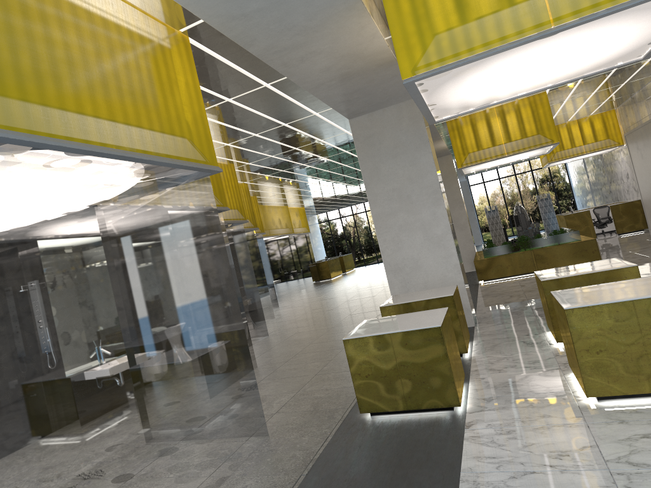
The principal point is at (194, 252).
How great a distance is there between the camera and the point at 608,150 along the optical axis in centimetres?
2694

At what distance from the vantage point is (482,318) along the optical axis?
12875 millimetres

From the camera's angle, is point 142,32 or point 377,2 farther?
point 377,2

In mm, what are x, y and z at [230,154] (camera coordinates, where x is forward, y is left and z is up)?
(16770, -1148, 3016)

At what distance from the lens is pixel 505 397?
716cm

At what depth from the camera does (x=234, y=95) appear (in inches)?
439

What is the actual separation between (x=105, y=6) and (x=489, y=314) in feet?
38.3

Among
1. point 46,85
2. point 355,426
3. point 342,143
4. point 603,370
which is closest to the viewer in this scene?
point 46,85

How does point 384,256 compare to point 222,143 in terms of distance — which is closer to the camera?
point 384,256

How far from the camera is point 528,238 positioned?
63.1ft

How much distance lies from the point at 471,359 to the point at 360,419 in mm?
3148

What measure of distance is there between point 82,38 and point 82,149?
1.33 m

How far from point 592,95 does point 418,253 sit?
1410 centimetres

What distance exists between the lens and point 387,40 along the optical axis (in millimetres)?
8696

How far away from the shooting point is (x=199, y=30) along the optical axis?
785 centimetres

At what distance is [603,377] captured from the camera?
617 cm

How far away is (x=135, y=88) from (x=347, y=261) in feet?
144

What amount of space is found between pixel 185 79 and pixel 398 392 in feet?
17.0

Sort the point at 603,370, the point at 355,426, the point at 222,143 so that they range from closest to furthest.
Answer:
the point at 603,370 < the point at 355,426 < the point at 222,143

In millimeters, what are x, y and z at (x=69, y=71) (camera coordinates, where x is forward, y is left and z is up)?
(5347, 1216, 1782)

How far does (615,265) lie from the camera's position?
868 cm

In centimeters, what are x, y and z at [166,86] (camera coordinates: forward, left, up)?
(708, 34, 216)

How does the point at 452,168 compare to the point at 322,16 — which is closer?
the point at 322,16
